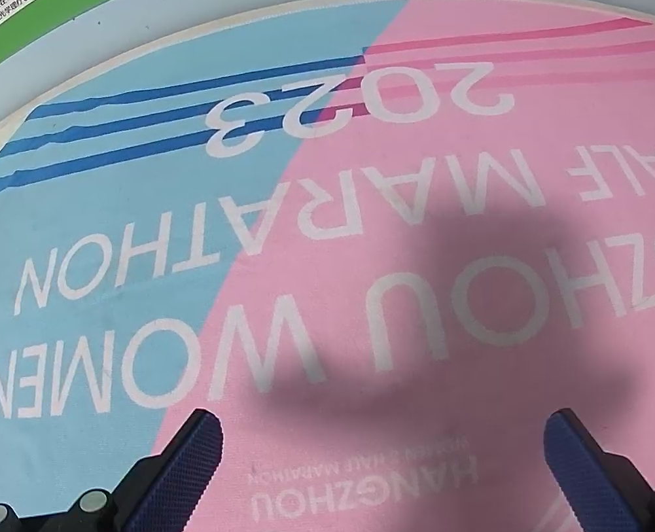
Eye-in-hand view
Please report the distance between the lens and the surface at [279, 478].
156 millimeters.

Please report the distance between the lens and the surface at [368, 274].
199 millimeters.

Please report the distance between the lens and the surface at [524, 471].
141 millimeters.

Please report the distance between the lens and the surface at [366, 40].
315 millimeters.

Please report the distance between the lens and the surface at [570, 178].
213 millimeters.

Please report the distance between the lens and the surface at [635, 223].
192 millimeters.

